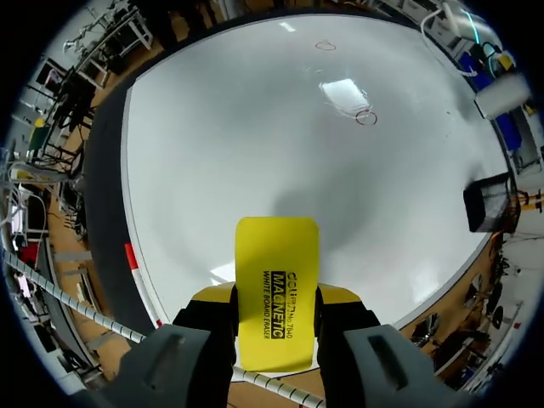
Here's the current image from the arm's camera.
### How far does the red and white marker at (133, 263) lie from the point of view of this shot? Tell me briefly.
180 mm, roughly.

